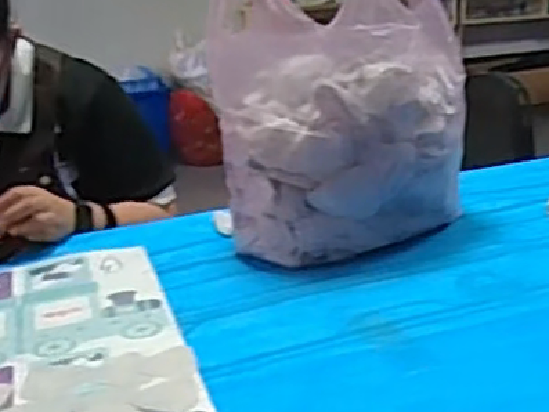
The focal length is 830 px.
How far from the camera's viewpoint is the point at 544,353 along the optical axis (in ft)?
2.31

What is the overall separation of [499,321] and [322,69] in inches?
15.35

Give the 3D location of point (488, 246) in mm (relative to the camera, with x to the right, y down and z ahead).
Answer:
(255, 48, 972)

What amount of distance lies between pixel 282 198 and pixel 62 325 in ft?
0.88

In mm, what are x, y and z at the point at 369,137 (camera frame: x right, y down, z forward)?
(106, -76, 927)

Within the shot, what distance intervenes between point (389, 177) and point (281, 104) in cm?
15.1

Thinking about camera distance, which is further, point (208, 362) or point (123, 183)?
point (123, 183)

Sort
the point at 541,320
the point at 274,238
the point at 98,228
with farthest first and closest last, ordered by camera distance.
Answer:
the point at 98,228 > the point at 274,238 > the point at 541,320

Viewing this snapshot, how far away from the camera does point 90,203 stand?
119.2cm

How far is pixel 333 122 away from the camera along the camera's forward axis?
923 mm

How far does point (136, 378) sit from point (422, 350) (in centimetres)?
25.7

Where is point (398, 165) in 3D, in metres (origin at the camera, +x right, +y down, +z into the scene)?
(0.141, -0.047, 0.944)

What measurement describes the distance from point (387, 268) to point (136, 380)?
318 mm

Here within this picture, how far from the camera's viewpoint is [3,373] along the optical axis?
78.5 cm

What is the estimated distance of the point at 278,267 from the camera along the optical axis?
96.0 cm

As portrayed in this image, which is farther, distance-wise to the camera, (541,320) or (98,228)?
(98,228)

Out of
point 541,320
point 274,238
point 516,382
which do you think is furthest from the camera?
point 274,238

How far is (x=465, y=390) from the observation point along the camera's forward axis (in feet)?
2.20

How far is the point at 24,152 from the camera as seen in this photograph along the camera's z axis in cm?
122.4

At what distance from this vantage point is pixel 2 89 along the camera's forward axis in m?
1.21

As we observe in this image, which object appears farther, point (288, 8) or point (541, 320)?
point (288, 8)

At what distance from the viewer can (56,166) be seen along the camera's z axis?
4.041 ft

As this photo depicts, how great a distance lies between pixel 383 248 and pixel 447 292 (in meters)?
0.13
